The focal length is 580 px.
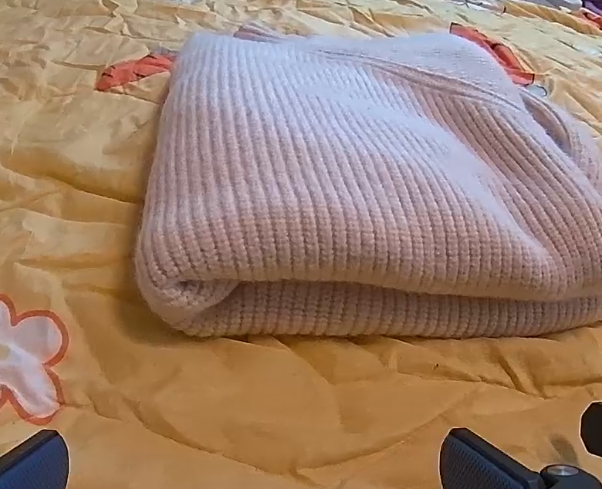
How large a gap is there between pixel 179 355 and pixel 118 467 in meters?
0.053

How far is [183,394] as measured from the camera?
0.203 metres

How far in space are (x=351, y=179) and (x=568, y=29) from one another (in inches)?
31.47

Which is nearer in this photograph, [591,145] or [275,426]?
[275,426]

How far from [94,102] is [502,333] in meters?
0.306

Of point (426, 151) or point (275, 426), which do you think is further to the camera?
point (426, 151)

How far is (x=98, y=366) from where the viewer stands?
20.8cm

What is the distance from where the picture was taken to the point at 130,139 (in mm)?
339

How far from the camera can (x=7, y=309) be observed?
22.3cm

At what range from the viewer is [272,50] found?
0.341 m

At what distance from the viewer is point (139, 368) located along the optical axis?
21.0 centimetres

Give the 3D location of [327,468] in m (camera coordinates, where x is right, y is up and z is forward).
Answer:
(0.010, -0.076, 0.188)

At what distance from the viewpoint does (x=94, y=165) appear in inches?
12.08

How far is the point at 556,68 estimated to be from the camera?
0.597m

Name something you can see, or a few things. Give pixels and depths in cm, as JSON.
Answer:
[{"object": "pink ribbed sweater", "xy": [377, 186], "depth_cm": 22.0}]

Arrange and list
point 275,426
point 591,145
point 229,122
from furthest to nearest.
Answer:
1. point 591,145
2. point 229,122
3. point 275,426

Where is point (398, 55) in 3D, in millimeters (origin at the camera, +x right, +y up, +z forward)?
(61, 117, 342)

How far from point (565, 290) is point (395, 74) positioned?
165mm
